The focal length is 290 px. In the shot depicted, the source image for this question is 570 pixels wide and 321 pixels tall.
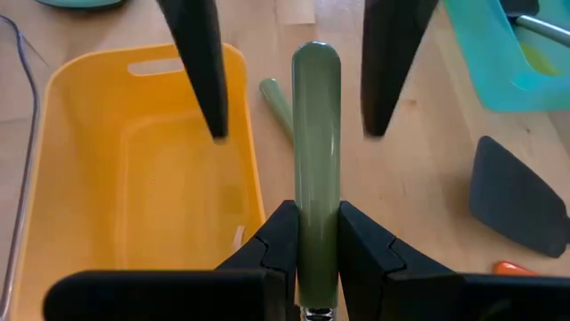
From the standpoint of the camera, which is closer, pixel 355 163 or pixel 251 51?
pixel 355 163

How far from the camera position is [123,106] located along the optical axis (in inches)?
10.29

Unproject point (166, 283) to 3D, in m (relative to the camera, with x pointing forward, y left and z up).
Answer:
(0.035, 0.015, -0.015)

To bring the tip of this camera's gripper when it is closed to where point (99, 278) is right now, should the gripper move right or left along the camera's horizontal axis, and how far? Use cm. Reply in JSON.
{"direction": "left", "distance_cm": 3.3}

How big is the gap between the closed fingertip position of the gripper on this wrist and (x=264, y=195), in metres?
0.160

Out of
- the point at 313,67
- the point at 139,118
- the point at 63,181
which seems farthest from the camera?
the point at 139,118

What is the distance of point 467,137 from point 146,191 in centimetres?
32.2

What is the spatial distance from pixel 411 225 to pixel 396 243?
0.697 ft

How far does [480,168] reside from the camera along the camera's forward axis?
23.3 cm

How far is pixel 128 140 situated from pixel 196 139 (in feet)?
0.210

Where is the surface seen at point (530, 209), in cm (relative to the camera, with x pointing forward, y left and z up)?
(25.5, -21.7, -4.1)

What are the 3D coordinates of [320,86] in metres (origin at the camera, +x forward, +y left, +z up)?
(0.088, -0.010, 0.023)

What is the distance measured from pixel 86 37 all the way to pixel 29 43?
60mm

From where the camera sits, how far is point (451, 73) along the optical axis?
329mm

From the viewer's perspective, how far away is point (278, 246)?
6.9cm

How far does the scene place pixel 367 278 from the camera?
0.221 feet

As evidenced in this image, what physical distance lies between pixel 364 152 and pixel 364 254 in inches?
8.99

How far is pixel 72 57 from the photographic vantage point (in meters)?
0.314

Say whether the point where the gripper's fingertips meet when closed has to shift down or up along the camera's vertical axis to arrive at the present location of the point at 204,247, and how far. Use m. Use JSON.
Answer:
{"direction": "down", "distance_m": 0.053}

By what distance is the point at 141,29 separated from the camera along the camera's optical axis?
1.092 feet

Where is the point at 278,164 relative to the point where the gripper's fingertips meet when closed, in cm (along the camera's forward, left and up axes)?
(16.9, 1.9, 1.8)

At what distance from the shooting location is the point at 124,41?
1.067ft

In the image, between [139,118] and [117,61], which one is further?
[139,118]

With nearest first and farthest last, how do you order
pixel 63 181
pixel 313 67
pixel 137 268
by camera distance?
1. pixel 313 67
2. pixel 63 181
3. pixel 137 268

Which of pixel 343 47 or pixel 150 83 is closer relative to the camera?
pixel 150 83

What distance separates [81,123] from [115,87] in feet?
0.131

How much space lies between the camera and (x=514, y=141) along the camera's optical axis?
300mm
